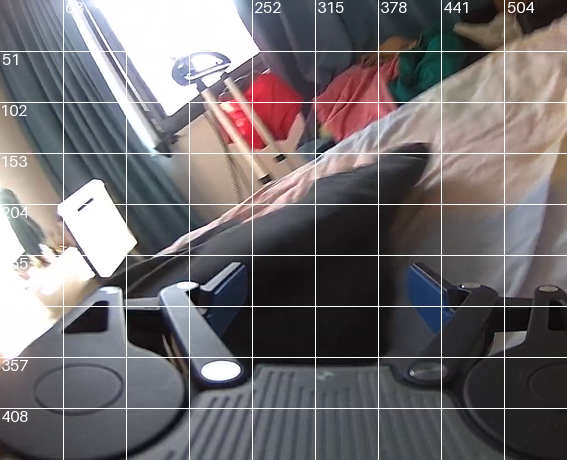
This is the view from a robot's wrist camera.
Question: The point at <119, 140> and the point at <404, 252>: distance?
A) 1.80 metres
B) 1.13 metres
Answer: A)

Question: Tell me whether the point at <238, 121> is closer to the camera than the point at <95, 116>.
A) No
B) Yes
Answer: B)

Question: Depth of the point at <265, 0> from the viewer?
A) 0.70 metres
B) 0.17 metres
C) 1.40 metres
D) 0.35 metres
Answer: C)

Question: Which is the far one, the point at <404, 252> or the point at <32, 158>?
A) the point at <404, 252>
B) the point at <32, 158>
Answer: B)

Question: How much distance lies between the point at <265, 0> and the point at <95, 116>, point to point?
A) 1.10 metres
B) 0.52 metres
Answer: A)

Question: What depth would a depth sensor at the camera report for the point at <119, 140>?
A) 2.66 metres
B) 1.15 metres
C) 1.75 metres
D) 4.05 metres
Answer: C)

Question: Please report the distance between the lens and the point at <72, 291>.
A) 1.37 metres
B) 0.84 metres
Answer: A)

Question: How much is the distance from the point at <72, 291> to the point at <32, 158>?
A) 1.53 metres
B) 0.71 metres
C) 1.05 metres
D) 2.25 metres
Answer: C)

